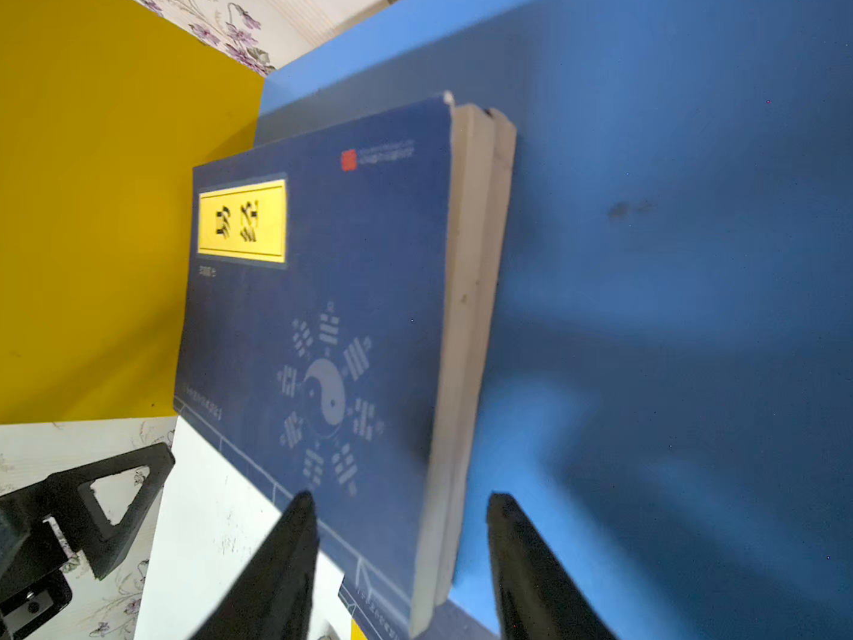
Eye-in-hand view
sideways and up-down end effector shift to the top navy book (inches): left 1.1, up 0.6
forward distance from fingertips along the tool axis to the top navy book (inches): 2.4
